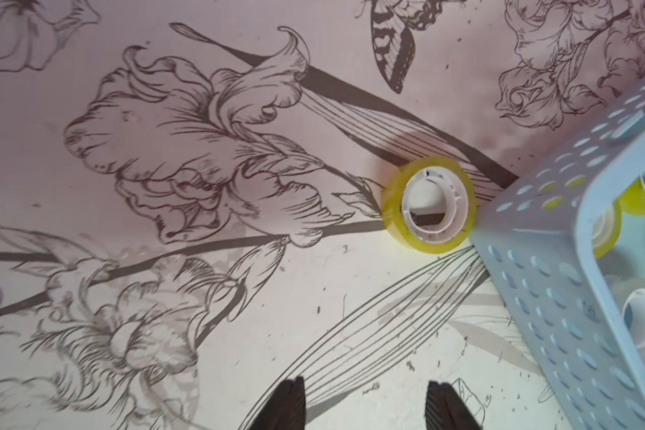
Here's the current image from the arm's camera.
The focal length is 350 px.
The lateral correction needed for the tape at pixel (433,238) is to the right.
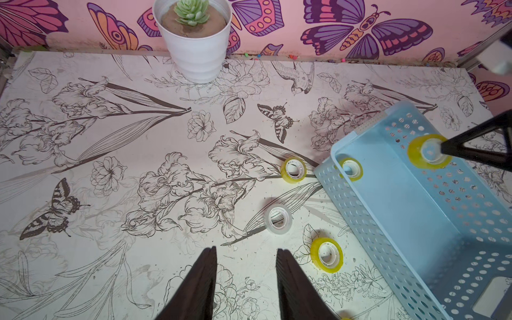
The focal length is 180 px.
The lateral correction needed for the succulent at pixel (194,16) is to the left.
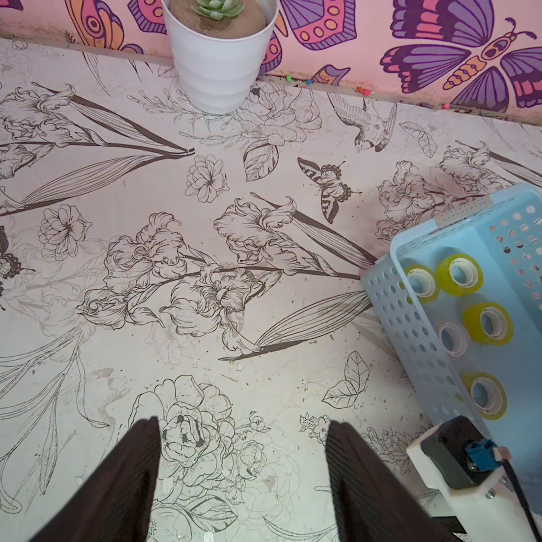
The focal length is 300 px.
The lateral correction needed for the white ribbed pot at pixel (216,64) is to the left.
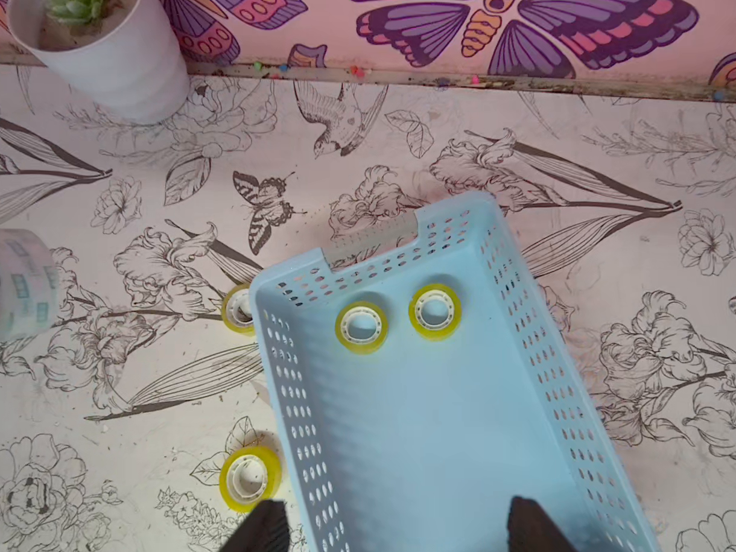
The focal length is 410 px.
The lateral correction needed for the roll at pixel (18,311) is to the left.
